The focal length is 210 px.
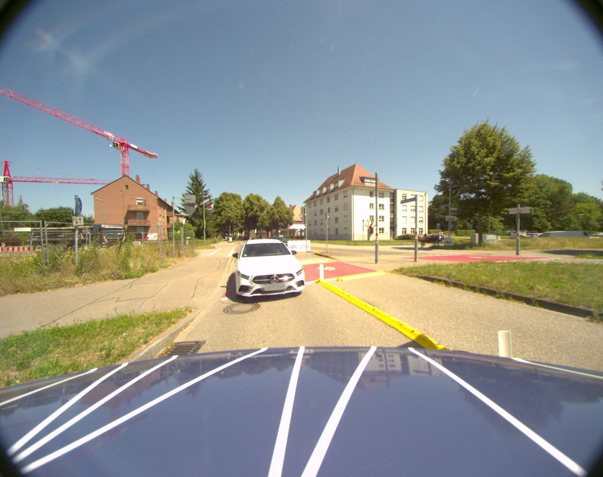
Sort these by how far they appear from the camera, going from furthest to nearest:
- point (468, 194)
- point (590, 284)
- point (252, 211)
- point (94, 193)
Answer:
1. point (252, 211)
2. point (94, 193)
3. point (468, 194)
4. point (590, 284)

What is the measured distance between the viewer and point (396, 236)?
45908 millimetres

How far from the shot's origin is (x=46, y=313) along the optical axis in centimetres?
473

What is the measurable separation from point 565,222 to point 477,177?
68.4 meters

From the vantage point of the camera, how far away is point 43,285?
6132 mm

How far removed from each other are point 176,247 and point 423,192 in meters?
56.4

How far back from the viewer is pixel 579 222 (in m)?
57.3

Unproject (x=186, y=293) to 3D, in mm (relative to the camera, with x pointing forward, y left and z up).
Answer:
(6404, 3524, -1582)

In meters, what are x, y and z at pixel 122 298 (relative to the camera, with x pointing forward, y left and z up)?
(5.85, 4.96, -1.58)

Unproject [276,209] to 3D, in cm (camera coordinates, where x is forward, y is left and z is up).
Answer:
(5010, 633, 740)

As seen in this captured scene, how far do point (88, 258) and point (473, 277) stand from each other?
12.6 m

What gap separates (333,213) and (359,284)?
46.4 meters

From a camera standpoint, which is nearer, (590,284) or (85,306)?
(85,306)

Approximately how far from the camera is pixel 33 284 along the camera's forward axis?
594 centimetres

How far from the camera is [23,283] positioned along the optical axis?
5.95m

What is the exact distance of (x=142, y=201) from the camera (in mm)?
40237

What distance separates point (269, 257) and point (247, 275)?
7.16 feet

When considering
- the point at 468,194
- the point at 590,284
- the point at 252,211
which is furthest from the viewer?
the point at 252,211

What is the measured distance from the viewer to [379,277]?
7977mm

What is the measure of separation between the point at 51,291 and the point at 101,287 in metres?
1.03

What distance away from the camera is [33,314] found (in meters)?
4.67

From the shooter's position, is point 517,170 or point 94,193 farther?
point 94,193
